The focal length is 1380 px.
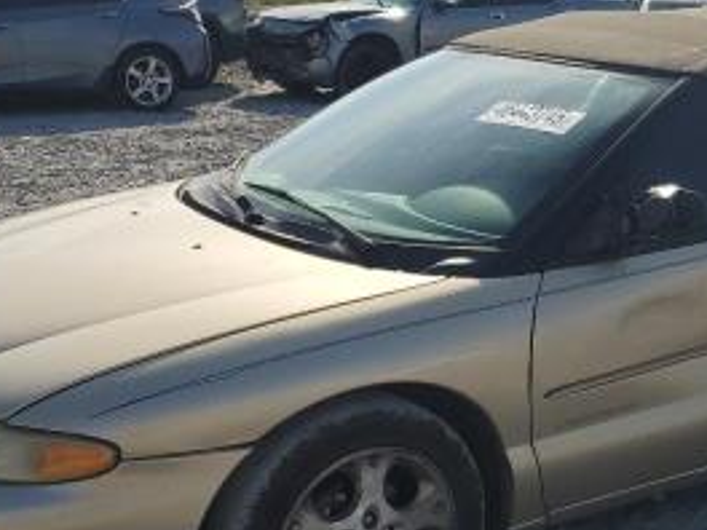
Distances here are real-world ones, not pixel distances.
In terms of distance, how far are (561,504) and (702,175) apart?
1.01 metres

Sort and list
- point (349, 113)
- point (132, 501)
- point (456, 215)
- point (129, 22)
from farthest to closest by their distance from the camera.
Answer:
1. point (129, 22)
2. point (349, 113)
3. point (456, 215)
4. point (132, 501)

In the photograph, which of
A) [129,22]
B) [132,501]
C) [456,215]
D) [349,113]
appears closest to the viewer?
[132,501]

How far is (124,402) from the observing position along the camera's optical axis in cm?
311

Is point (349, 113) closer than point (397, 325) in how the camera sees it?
No

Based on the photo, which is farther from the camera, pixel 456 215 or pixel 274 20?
pixel 274 20

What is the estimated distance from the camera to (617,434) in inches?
142

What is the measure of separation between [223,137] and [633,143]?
323 inches

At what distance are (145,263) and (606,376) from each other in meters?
1.25

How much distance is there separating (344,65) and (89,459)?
10.8 meters

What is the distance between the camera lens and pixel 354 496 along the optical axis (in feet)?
10.9

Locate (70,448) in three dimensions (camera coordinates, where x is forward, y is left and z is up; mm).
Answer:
(3080, 607, -400)

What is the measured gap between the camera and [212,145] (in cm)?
1127

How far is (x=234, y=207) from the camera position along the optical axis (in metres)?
4.15

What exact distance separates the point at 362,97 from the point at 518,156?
97 cm

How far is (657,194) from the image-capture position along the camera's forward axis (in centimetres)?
353

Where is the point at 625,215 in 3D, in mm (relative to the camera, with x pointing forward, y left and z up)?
(3603, -714, 132)

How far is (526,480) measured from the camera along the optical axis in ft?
11.5

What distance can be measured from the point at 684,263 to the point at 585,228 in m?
0.31

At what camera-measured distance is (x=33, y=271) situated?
3.85 m

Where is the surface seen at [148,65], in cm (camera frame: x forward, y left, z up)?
(1321, 186, 183)

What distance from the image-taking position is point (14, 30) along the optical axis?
41.0 feet
